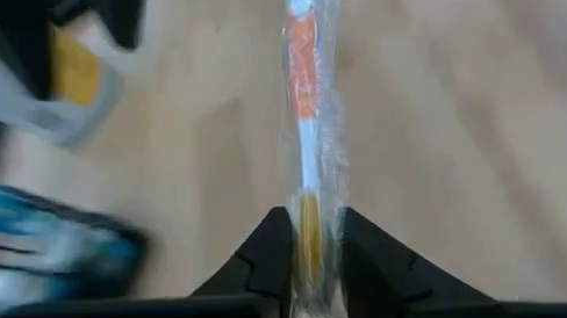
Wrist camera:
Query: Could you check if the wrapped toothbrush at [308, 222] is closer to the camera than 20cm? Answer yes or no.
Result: Yes
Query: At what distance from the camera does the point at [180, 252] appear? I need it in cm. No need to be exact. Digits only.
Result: 27
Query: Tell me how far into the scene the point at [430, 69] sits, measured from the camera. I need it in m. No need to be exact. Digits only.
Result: 0.24
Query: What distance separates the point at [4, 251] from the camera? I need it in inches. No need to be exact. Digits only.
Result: 9
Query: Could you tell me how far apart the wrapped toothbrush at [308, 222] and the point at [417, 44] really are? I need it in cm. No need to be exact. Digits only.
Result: 20
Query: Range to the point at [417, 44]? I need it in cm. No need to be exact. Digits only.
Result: 25
